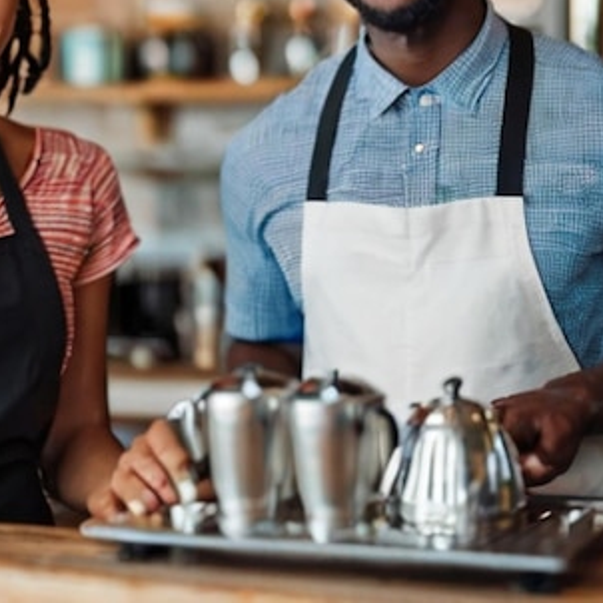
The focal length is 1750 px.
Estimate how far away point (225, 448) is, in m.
1.62
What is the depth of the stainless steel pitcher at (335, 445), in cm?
159.6
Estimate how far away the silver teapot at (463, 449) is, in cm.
161.2
